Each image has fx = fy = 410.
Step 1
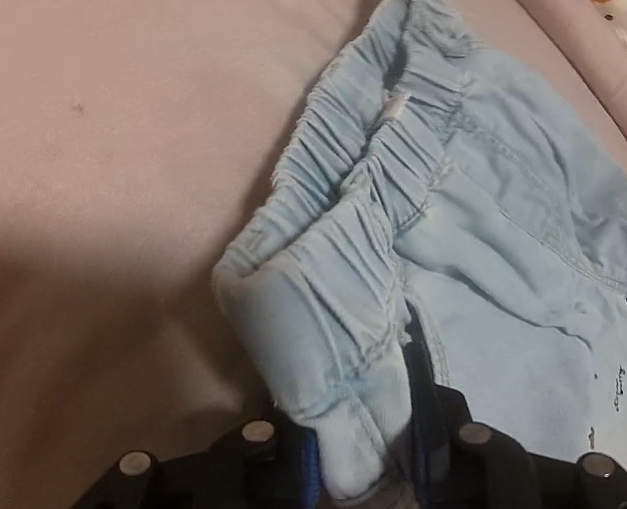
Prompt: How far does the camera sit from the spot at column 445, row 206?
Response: 165mm

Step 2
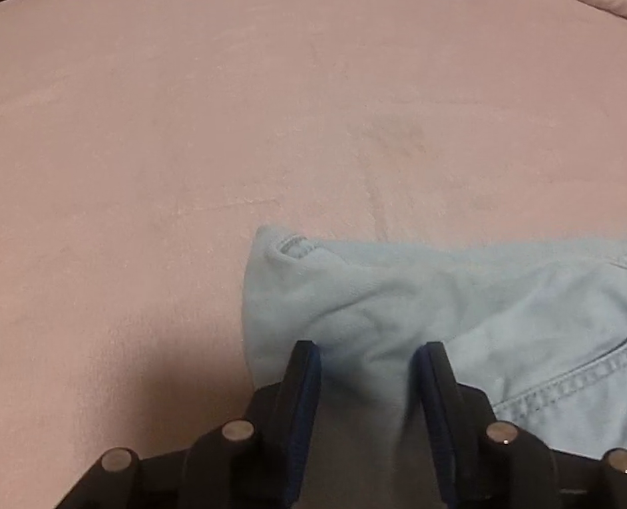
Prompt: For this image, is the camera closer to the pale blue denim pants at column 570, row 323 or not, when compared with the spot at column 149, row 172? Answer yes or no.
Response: Yes

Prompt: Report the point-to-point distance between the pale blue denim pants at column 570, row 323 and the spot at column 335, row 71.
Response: 173mm

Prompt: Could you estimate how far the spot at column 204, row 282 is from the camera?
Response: 138mm

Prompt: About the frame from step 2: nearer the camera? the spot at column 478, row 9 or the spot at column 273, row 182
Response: The spot at column 273, row 182

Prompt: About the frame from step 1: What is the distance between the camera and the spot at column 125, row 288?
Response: 112mm

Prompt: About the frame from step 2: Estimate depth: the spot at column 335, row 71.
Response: 209mm

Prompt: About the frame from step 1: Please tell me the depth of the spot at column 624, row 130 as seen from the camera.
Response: 446mm

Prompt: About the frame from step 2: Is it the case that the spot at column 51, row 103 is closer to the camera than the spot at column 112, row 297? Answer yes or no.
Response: No

